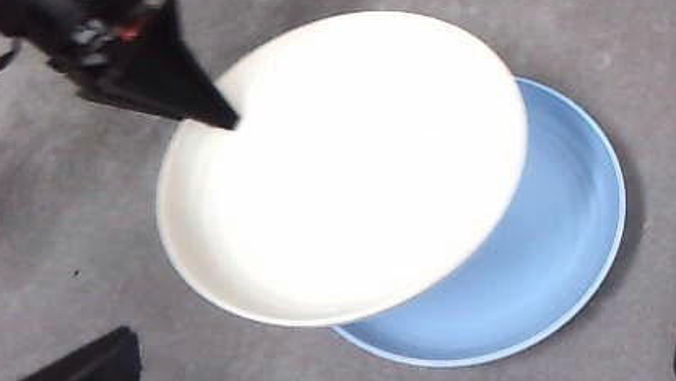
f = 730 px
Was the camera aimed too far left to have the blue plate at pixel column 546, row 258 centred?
yes
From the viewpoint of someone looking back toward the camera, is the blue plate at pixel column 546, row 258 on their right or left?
left
